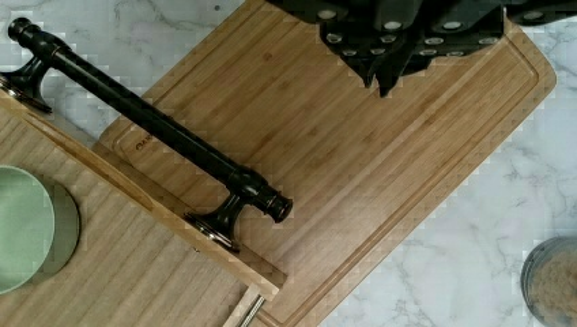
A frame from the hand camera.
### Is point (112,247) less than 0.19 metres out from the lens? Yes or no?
No

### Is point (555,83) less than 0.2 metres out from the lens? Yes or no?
No

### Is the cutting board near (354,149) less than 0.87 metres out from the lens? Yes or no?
Yes

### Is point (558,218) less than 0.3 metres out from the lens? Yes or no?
No

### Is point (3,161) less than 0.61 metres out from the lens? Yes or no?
Yes

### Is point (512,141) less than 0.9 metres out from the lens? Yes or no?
Yes

